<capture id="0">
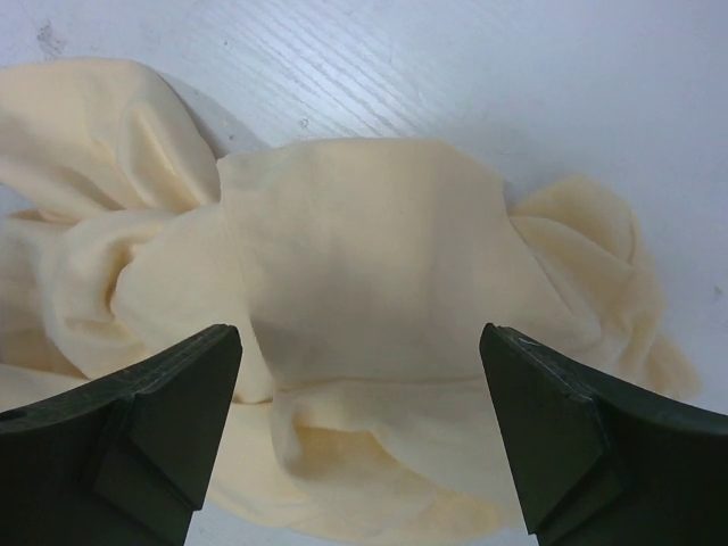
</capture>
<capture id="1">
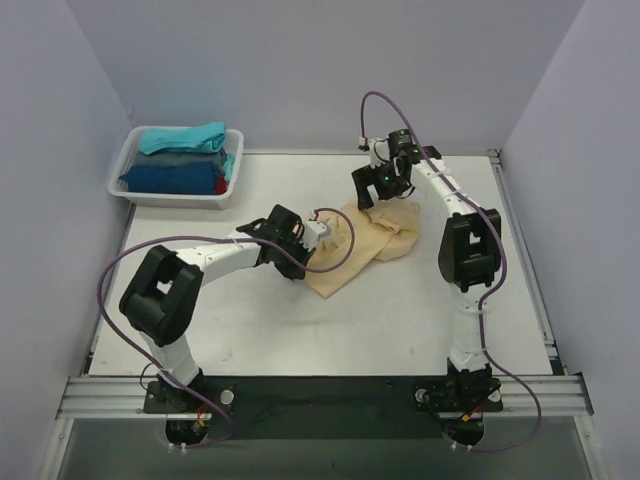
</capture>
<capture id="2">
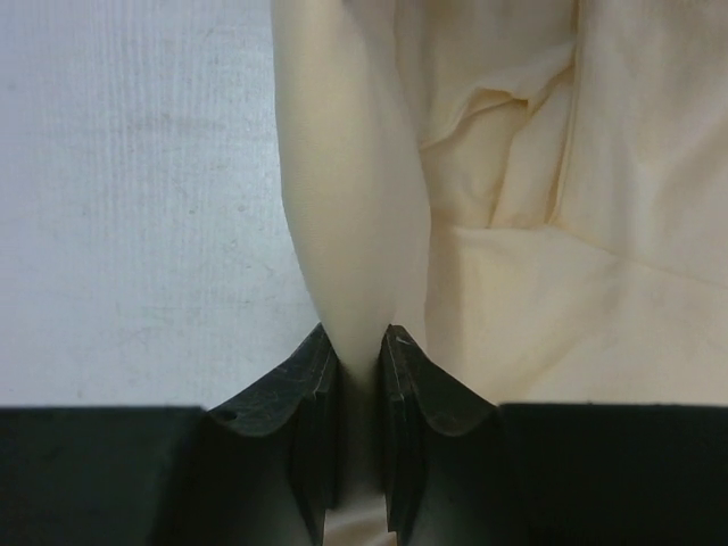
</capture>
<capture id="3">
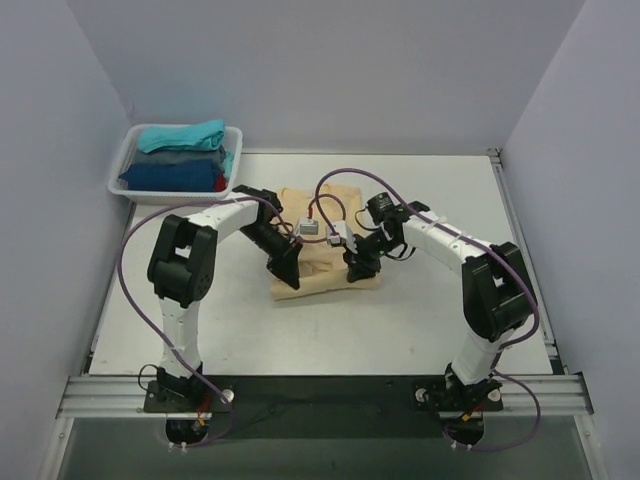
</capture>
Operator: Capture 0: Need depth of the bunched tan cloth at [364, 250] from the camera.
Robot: 0.170 m
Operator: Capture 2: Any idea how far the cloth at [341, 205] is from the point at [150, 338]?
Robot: 0.164 m
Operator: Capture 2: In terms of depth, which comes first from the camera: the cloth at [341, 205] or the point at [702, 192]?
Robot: the cloth at [341, 205]
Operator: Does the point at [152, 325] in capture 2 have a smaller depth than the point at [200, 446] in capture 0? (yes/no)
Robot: no
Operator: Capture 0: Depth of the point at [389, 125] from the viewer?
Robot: 0.212 m
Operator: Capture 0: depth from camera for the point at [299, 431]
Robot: 0.186 m
